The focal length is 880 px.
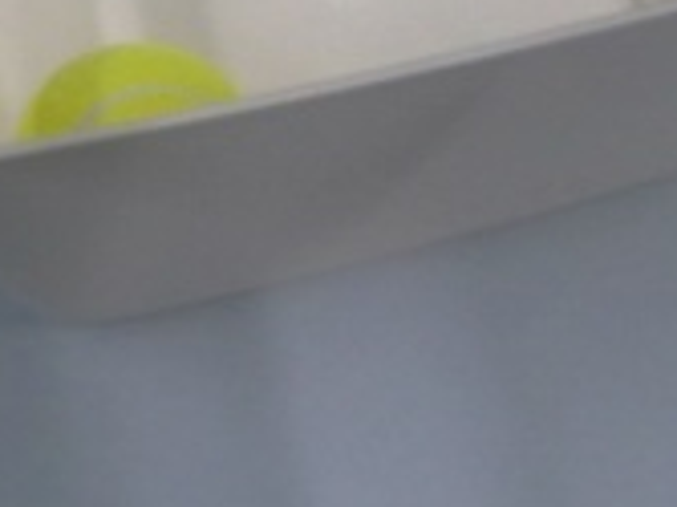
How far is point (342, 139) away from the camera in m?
0.14

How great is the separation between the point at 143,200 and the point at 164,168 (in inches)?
0.60

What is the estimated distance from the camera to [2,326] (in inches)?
9.97

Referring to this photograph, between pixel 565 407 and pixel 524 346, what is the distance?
0.066 ft

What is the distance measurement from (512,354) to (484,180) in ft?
0.27

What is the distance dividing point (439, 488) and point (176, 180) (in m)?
0.15

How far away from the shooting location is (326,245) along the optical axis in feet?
0.73

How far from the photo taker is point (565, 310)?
276mm

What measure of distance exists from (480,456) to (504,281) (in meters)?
0.05

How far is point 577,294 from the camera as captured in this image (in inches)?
10.95

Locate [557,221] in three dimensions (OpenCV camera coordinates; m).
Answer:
(0.067, -0.011, 0.284)

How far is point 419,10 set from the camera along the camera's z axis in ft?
0.96

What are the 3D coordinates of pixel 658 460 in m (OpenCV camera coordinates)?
(0.090, 0.058, 0.267)

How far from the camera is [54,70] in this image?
0.884ft

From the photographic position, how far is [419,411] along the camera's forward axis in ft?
0.86

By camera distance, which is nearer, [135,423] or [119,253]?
[119,253]

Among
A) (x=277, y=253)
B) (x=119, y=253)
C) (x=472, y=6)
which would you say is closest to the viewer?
(x=119, y=253)

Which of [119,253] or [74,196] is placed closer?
[74,196]

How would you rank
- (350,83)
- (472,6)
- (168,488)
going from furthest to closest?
1. (472,6)
2. (168,488)
3. (350,83)

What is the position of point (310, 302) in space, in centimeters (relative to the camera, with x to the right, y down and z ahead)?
(-0.9, 1.4, 26.7)

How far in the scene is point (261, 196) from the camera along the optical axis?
161mm

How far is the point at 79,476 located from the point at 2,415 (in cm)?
2.8

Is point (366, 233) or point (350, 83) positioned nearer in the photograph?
point (350, 83)
